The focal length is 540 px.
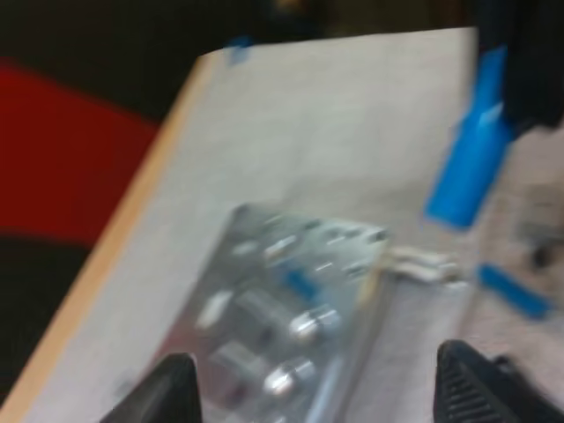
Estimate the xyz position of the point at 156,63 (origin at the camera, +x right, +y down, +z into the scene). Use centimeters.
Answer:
(-29.4, -34.4, 116.7)

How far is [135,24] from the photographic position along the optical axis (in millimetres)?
1108

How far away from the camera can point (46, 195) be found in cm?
99.6

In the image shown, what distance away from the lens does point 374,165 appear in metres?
0.59

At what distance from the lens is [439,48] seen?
0.63 m

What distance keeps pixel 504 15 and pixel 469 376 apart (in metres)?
0.12

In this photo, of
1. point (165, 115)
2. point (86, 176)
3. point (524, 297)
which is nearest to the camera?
point (524, 297)

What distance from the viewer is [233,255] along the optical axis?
1.814 feet

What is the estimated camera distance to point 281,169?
643mm

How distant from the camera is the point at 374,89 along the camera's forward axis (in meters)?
0.66

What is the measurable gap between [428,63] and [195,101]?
1.132ft

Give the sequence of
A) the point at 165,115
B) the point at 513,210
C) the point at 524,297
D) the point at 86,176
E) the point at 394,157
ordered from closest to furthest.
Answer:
the point at 524,297
the point at 513,210
the point at 394,157
the point at 86,176
the point at 165,115

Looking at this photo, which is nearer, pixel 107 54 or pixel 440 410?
pixel 440 410

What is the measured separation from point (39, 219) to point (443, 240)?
0.77 metres

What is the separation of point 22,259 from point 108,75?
0.39 metres

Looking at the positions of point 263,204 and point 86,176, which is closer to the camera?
point 263,204

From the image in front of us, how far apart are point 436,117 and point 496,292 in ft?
0.72

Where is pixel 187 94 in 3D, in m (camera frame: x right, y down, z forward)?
(-0.162, -0.196, 0.828)

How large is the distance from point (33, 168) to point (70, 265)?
202 mm

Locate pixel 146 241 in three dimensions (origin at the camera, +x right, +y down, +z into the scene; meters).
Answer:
(-0.192, 0.025, 0.706)

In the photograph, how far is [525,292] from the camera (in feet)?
1.43

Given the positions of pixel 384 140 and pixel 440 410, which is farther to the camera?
pixel 384 140

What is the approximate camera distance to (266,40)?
1.34 m
